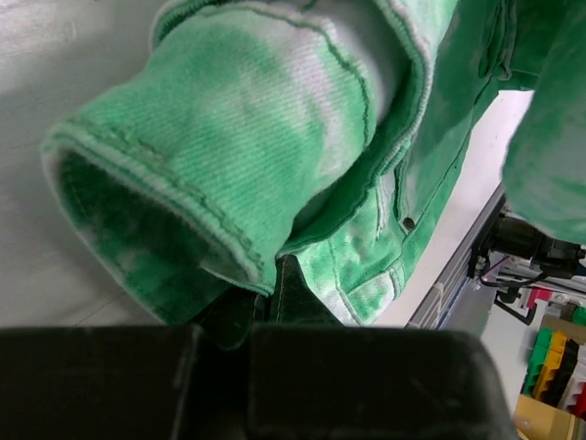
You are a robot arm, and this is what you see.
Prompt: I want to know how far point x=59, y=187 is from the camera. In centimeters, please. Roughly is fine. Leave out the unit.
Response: 7

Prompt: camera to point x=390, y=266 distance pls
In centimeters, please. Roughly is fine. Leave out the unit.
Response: 19

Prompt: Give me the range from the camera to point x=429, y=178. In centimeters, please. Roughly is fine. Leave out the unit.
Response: 23

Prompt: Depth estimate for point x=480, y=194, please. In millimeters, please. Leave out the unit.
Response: 506

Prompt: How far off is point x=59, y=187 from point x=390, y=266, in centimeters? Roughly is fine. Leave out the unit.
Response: 16

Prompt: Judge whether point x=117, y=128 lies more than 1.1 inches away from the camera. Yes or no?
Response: Yes.

